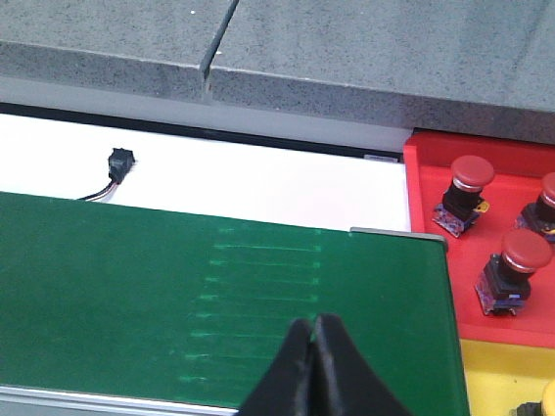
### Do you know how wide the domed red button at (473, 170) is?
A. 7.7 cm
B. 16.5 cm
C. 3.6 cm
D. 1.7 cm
C. 3.6 cm

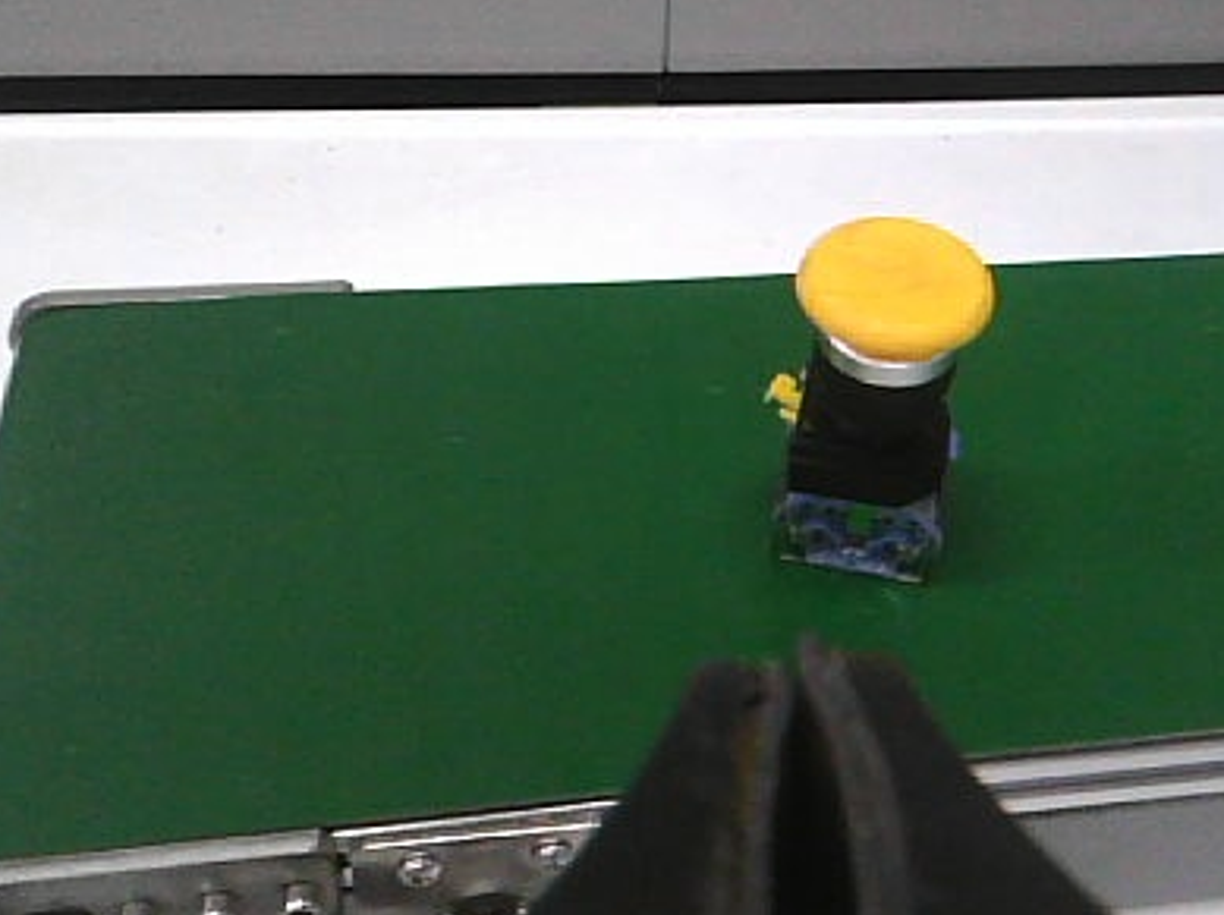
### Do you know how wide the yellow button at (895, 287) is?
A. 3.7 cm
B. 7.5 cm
A. 3.7 cm

